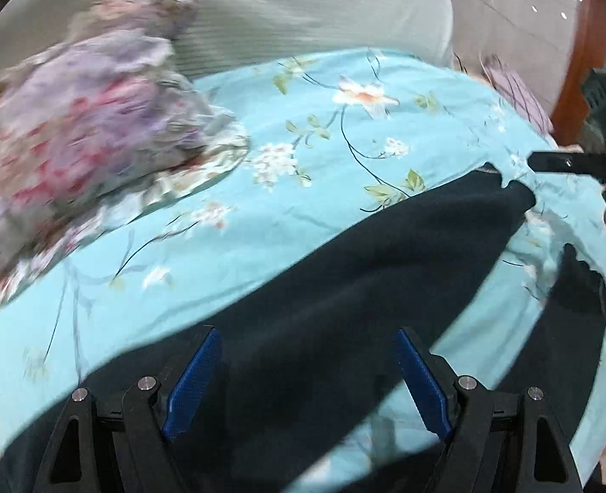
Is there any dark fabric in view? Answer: Yes, there is.
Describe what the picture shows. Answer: A gripper with blue pads on its fingers reaches toward a long piece of black cloth lying on a light blue floral sheet, with crumpled floral fabric to the left.
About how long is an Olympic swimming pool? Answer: About 50 metres
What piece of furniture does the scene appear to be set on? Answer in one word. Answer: Bed
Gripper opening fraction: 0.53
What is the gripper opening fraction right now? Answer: The gripper opening fraction is 0.53.
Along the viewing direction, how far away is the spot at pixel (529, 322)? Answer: I'd estimate 16.2 cm.
